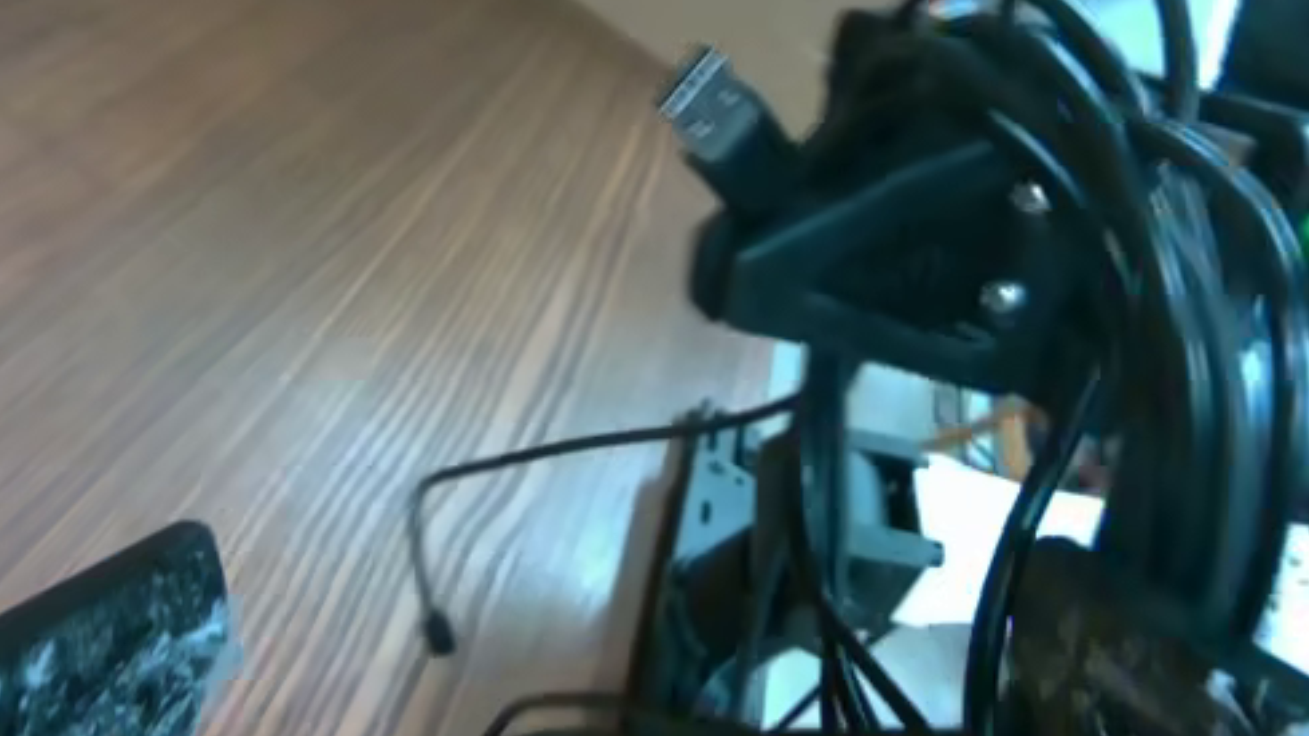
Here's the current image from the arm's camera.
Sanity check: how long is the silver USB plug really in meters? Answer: 0.030 meters
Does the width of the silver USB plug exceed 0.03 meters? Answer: No
